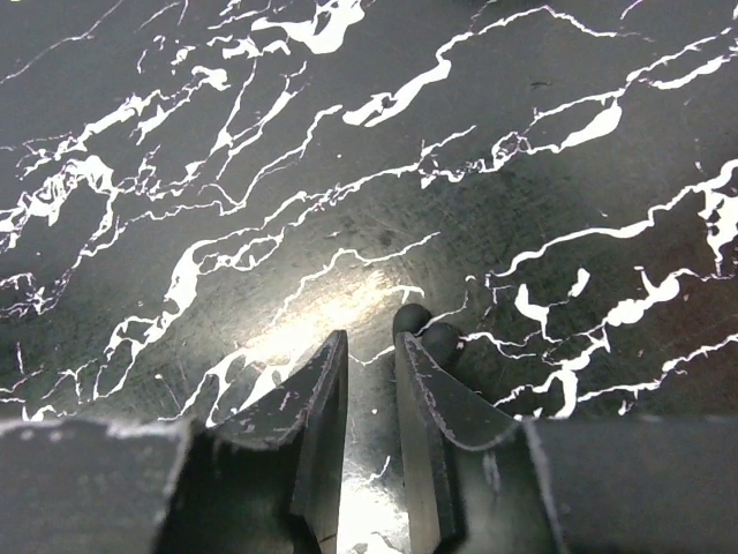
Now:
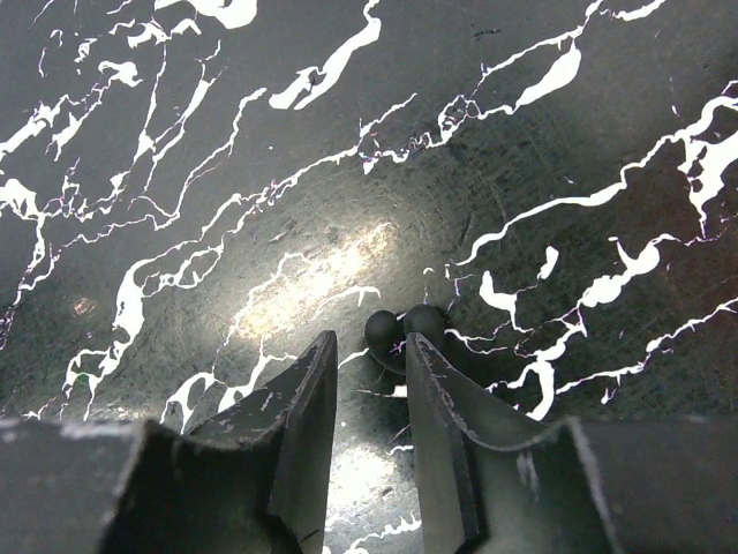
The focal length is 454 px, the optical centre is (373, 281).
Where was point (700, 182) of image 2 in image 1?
[717, 228]
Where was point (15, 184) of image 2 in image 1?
[95, 160]
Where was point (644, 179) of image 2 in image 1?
[668, 220]
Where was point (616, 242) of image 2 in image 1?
[641, 271]
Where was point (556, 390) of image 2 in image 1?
[578, 398]
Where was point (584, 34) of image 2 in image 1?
[625, 95]
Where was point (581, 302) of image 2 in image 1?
[606, 321]
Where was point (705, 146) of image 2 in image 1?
[723, 198]
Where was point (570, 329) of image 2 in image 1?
[594, 344]
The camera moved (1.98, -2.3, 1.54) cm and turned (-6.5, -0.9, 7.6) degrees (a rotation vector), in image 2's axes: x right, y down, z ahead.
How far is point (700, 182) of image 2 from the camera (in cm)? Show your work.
Match in image 1: (717, 228)
Lens distortion: small
With the camera's turn undone = (717, 228) rotated by (6.5, 0.9, -7.6) degrees = (724, 126)
Disparity in y = 126 - 182 = -56 px
Pixels from centre = 126 - 281 = -155 px
Depth = (focal length * move down - pixels from centre * move ahead) / disparity = (454 * (-2.3) - (-155) * 1.54) / (-56) = (-1044.2 - (-238.7)) / (-56) = -805.5 / (-56) = 14.4 cm
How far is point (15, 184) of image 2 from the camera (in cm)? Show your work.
Match in image 1: (95, 160)
Lens distortion: small
With the camera's turn undone = (95, 160) rotated by (6.5, 0.9, -7.6) degrees = (79, 144)
Disparity in x = 79 - 15 = 64 px
Pixels from centre = 79 - 373 = -294 px
Depth = (focal length * move right - pixels from centre * move ahead) / disparity = (454 * 1.98 - (-294) * 1.54) / 64 = (898.92 - (-452.76)) / 64 = 1351.68 / 64 = 21.1 cm
